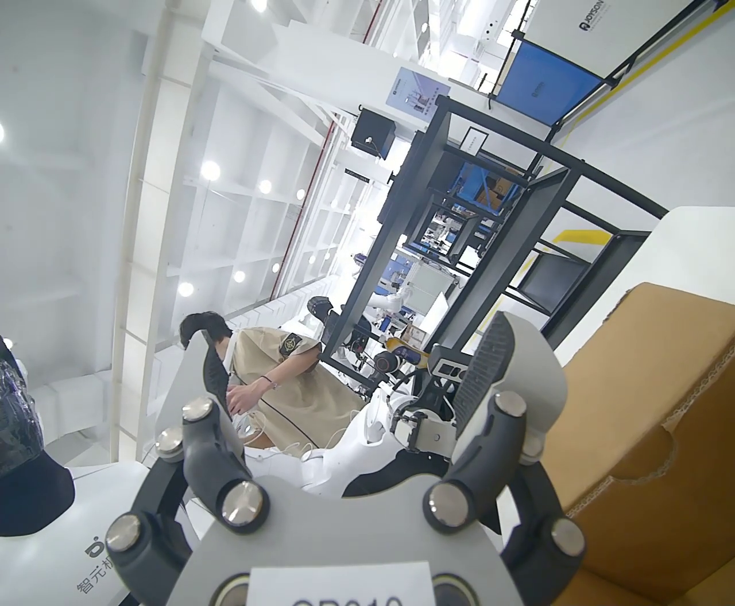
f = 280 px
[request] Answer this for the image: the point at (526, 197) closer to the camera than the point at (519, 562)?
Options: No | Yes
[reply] No
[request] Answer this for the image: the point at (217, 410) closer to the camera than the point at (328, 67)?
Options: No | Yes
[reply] Yes
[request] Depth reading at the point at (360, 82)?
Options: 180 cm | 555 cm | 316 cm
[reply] 316 cm
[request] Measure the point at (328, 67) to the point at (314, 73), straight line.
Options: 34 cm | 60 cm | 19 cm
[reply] 19 cm
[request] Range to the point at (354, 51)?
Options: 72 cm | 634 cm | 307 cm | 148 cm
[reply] 307 cm
